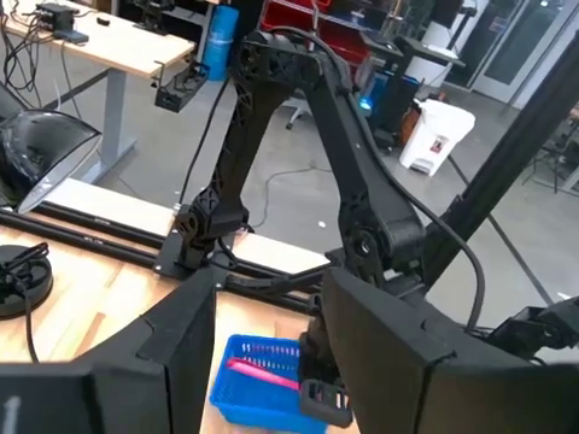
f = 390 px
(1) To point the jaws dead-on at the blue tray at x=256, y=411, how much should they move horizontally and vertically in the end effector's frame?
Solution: right by 12 mm / down by 324 mm
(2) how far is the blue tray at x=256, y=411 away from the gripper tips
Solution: 421 mm
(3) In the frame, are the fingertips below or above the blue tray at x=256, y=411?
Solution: above
